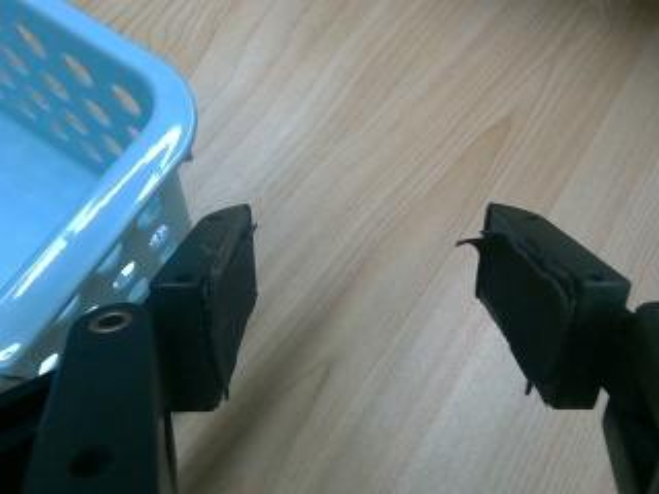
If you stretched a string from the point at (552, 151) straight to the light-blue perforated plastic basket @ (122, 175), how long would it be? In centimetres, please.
19.1 cm

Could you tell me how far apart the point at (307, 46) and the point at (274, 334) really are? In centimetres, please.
13.7 cm

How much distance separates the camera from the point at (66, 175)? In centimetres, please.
17.0 cm

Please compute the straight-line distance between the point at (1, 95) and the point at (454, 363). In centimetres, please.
19.1 cm

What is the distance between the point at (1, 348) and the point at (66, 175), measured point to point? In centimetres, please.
11.7 cm

